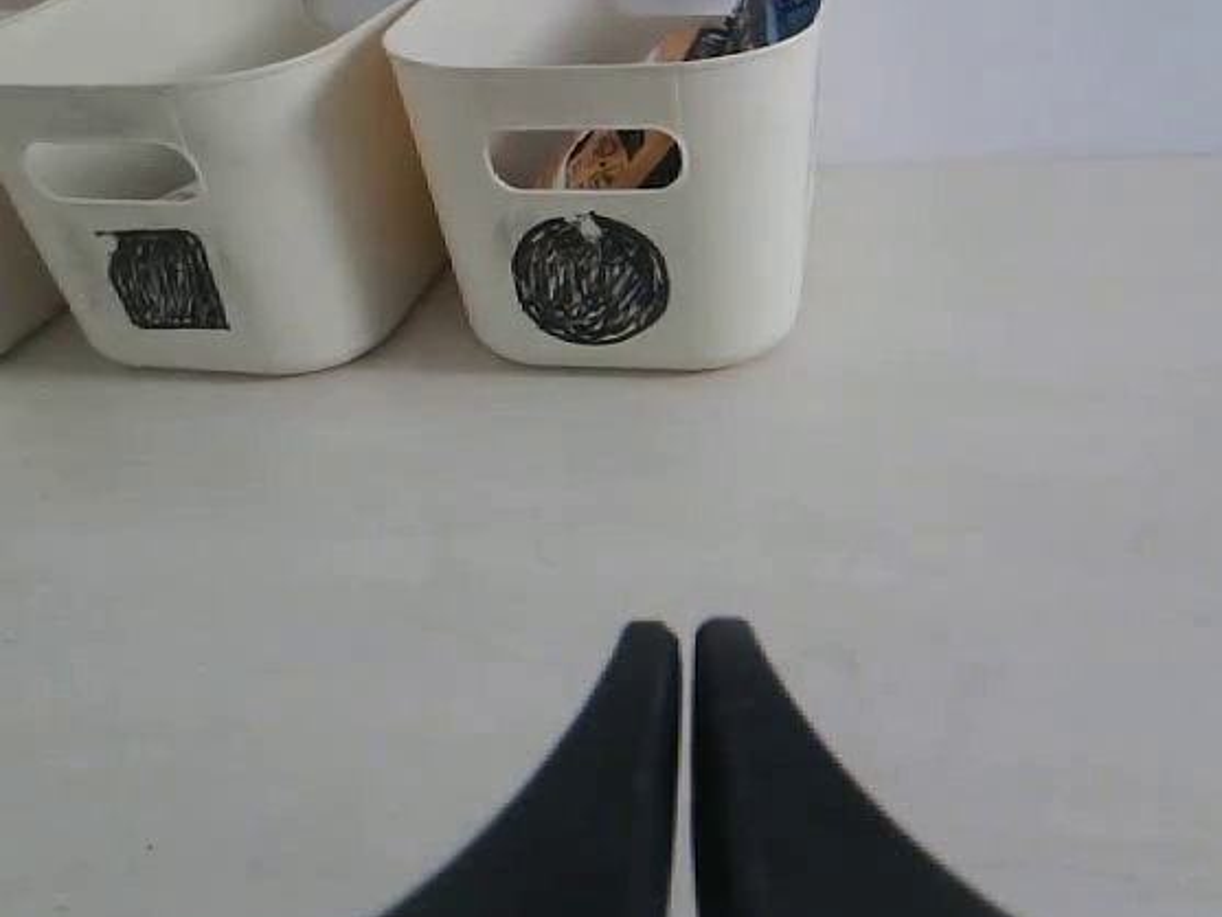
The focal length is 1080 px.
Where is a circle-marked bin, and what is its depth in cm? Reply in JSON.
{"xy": [523, 44], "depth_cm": 59.4}
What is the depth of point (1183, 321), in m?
0.49
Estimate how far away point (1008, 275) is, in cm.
53.9
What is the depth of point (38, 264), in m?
0.54
